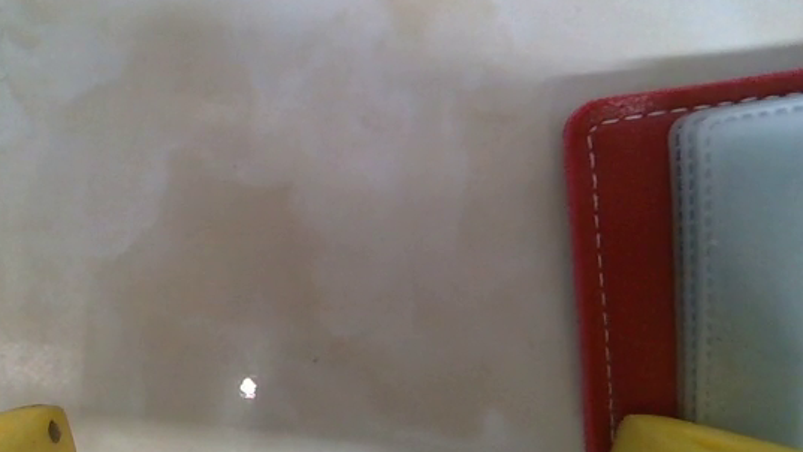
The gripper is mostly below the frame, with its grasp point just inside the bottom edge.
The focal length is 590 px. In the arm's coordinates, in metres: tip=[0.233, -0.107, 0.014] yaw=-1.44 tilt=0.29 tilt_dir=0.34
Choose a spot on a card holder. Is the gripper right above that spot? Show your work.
Card holder: at (748, 163)
Spot straight below the gripper: (345, 422)
Error right in the picture ≈ 0.054 m
Error up in the picture ≈ 0.045 m
Picture right, in the arm's axes = (cos(yaw), sin(yaw)) = (cos(-1.44), sin(-1.44)) = (0.130, -0.991)
Picture up, in the arm's axes = (-sin(yaw), cos(yaw)) = (0.991, 0.130)
Move = error right × picture right + error up × picture up = 0.054 × (0.130, -0.991) + 0.045 × (0.991, 0.130) = (0.052, -0.048) m
New position = tip + move = (0.233, -0.107) + (0.052, -0.048) = (0.285, -0.155) m
Length of the move = √(0.052² + (-0.048)²) = 0.071 m
Lined up (within 0.02 m)? 0.071 ≥ 0.02, so no
